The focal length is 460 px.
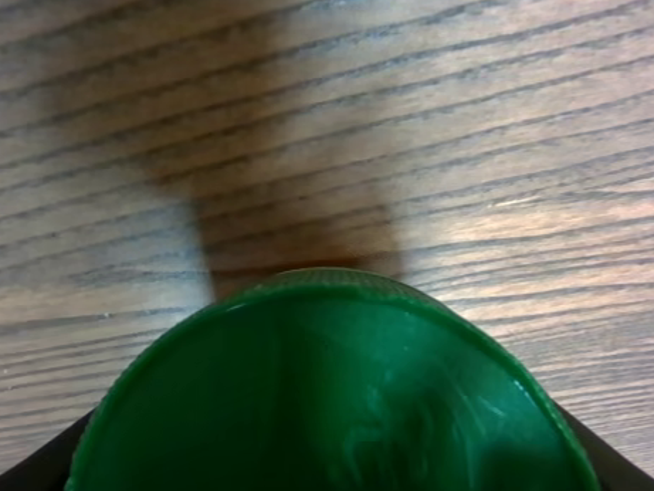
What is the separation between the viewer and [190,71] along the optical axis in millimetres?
103

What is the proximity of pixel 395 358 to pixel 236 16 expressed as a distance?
80 millimetres

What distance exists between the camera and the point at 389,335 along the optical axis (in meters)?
0.066

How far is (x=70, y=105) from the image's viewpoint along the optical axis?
10.2 centimetres

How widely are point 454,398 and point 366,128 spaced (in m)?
0.073

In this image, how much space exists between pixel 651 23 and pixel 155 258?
14.0 cm

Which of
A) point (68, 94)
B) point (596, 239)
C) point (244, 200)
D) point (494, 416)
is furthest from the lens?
point (596, 239)

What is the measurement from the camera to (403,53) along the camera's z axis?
0.360 ft

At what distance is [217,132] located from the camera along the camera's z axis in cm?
11.2

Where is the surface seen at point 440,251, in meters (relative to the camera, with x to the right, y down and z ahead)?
(0.034, 0.002, 0.141)

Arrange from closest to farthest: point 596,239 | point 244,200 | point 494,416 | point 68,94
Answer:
1. point 494,416
2. point 68,94
3. point 244,200
4. point 596,239

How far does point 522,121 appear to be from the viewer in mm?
124

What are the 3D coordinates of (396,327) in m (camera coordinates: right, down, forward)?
(0.010, 0.012, 0.066)

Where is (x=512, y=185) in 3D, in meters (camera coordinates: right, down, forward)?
(0.052, -0.017, 0.133)

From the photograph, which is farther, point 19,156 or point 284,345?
point 19,156

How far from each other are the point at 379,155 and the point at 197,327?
0.075m

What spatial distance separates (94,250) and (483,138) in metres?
0.108

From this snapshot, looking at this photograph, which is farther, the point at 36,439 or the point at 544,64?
the point at 36,439

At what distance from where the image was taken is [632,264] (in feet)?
0.514

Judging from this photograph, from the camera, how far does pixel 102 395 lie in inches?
5.76

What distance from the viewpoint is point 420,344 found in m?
0.067

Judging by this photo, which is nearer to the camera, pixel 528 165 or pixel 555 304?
pixel 528 165

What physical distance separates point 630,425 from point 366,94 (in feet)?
0.623
